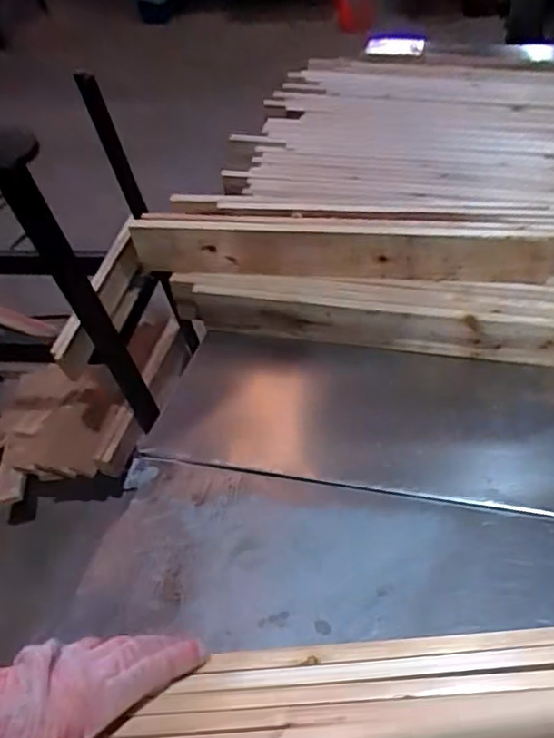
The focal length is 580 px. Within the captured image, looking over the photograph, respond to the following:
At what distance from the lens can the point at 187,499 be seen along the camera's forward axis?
620 mm

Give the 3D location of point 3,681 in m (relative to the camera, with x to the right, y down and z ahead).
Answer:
(-0.181, 0.211, 0.389)

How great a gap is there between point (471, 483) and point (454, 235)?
0.972 feet

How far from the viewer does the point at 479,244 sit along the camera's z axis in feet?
2.270

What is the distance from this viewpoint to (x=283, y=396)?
0.749 m

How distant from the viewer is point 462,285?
28.44 inches

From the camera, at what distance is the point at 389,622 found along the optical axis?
0.481 metres

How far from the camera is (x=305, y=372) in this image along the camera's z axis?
2.532ft

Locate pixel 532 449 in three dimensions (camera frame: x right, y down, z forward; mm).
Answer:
(277, 86, 589)

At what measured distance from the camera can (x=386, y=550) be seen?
524 mm

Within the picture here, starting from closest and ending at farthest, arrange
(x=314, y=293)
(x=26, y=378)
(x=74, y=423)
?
1. (x=314, y=293)
2. (x=74, y=423)
3. (x=26, y=378)

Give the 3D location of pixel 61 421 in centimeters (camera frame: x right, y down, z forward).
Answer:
(-52.0, 15.3, 157.4)

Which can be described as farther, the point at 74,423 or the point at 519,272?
the point at 74,423

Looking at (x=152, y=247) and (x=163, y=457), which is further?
(x=152, y=247)

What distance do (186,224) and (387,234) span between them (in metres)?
0.242

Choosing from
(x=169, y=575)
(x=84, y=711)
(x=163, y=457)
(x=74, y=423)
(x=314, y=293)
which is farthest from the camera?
(x=74, y=423)

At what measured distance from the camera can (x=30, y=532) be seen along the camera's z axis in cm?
160.8

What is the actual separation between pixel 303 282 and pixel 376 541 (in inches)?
14.40

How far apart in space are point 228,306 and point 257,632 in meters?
0.416

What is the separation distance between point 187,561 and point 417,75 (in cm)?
99.5

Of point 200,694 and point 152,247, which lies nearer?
point 200,694

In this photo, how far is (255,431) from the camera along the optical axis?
2.275ft

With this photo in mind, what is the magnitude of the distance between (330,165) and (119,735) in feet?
2.758
